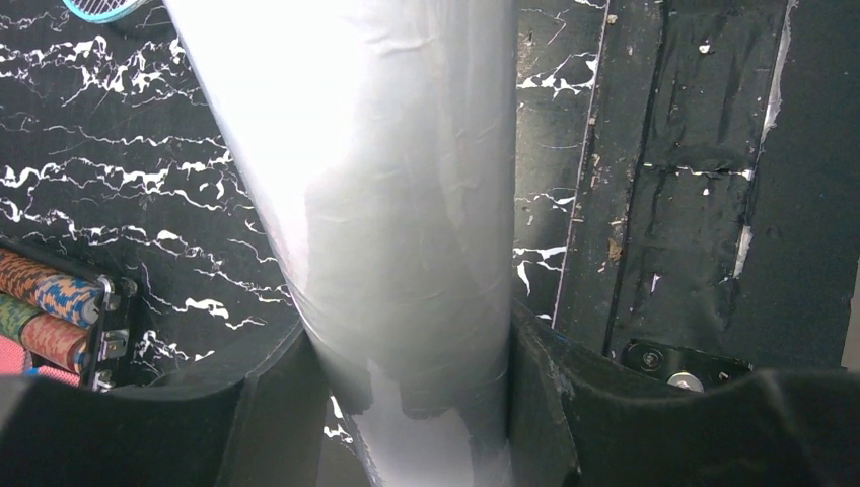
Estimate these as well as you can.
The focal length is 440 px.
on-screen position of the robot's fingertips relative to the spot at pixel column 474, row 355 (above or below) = above
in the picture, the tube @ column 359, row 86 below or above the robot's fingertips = above
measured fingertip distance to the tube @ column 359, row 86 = 94 millimetres
